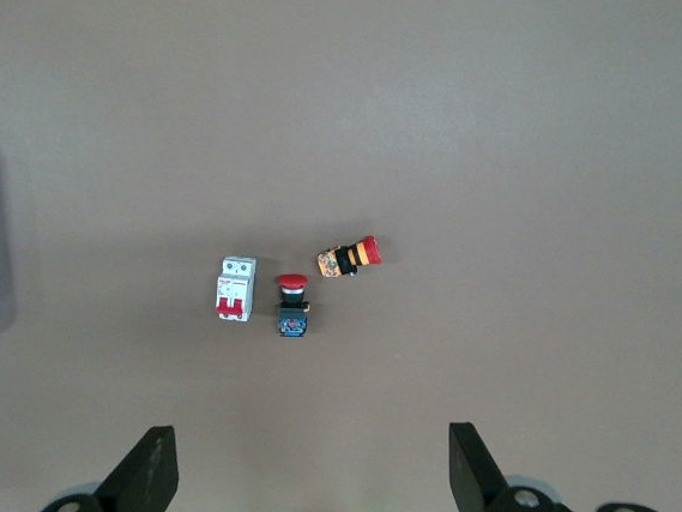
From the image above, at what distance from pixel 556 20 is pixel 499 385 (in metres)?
0.477

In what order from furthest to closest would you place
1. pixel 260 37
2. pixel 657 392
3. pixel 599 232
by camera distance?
pixel 657 392
pixel 599 232
pixel 260 37

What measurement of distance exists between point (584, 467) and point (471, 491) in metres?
0.684

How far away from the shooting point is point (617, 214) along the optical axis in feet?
1.971

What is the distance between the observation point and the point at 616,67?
567 mm

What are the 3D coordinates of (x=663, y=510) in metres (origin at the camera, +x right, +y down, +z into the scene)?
(0.484, 0.382, 0.682)

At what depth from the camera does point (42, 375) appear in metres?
0.652

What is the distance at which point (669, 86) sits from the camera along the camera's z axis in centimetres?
57.0

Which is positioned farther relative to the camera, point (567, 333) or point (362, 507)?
point (362, 507)

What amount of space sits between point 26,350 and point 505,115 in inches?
28.33

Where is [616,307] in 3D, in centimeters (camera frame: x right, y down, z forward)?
(37.6, 7.0, 62.5)

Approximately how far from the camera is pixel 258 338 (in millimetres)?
638

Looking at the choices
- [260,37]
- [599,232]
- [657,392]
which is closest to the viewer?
[260,37]

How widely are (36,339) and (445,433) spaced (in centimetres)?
59.3

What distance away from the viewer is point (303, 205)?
604 mm

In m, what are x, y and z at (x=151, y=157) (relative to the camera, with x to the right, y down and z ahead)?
(-0.242, -0.126, 0.594)

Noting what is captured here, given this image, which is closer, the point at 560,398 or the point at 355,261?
the point at 355,261

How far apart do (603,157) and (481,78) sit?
0.615 ft

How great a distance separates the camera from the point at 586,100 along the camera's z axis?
0.575 metres

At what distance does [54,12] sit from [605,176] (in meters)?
0.715

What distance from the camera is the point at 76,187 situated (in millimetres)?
603

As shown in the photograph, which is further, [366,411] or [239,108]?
[366,411]

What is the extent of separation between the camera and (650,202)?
59.7 centimetres
